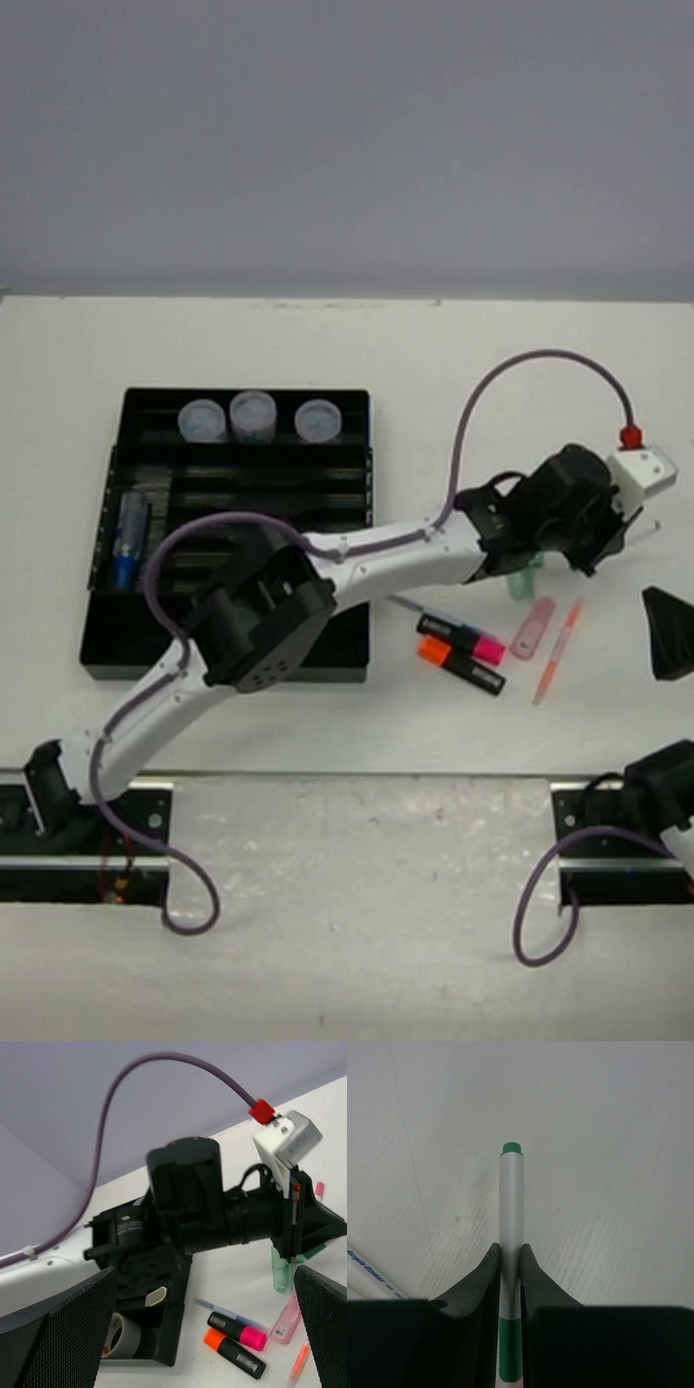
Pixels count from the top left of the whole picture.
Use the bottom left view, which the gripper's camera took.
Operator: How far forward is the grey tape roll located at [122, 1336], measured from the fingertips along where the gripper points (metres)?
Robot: It's 0.110 metres.
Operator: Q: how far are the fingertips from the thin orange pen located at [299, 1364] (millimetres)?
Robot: Looks like 299 millimetres.
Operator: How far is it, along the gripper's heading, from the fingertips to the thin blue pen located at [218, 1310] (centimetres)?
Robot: I'd say 13.2 centimetres.
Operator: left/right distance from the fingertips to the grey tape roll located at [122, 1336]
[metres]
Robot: 0.149 metres left.
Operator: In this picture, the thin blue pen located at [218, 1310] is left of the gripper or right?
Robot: From what I can see, right.
